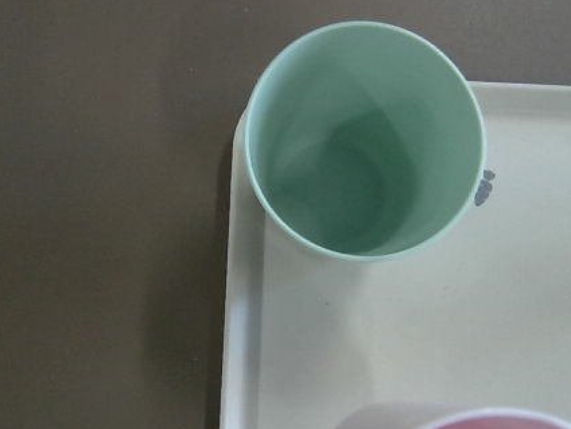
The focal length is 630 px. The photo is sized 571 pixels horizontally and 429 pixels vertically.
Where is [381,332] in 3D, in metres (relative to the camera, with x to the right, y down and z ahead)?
(0.041, 0.050, 0.267)

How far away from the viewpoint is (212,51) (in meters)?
0.29

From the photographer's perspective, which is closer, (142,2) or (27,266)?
(27,266)

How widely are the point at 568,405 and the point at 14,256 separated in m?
0.24

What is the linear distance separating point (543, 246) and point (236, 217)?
0.14 m

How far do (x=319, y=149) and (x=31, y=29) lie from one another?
0.14 meters

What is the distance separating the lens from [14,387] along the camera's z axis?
0.26 meters

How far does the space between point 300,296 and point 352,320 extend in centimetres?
2.4

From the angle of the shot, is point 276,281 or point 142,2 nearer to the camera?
point 276,281

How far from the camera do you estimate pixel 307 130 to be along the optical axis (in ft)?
0.89

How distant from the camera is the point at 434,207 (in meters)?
0.22

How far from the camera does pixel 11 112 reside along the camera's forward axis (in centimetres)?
27.6

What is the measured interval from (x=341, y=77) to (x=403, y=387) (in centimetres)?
13.0

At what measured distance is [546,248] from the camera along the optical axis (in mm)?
278

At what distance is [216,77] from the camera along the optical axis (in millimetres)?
285

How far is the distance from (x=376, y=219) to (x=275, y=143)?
55mm

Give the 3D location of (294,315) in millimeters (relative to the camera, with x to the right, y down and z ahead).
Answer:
(4, 43, 267)

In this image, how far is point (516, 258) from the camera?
276 millimetres

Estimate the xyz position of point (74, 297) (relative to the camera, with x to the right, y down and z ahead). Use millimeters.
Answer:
(-89, 35, 264)

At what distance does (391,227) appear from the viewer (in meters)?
0.26
